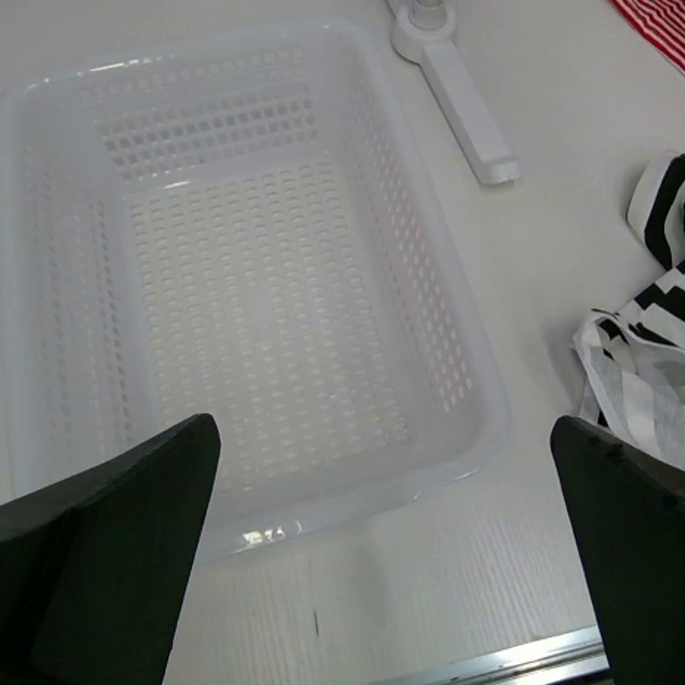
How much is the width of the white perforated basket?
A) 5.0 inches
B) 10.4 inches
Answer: B) 10.4 inches
